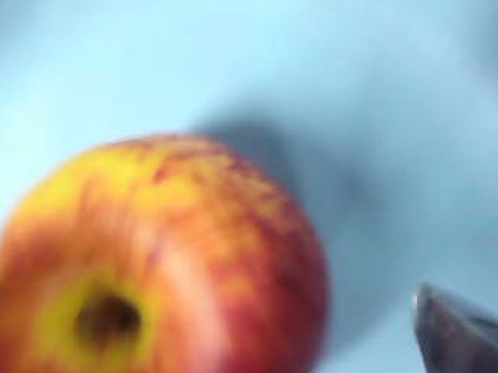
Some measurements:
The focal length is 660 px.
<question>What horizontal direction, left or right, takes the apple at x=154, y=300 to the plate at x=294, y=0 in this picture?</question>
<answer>right</answer>
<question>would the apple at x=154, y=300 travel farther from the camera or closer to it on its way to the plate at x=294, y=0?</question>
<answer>farther</answer>
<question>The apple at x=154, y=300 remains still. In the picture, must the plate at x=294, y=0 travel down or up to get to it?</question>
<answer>down</answer>
